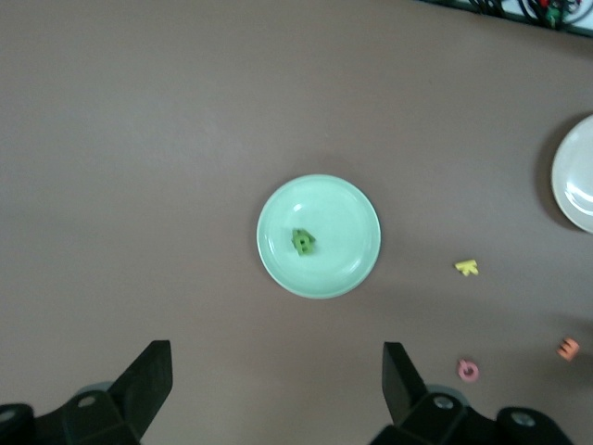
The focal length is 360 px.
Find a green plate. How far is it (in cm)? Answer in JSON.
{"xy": [347, 209], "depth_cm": 59.8}
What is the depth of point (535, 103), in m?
0.584
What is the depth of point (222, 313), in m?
0.626
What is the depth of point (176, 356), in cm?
63.5
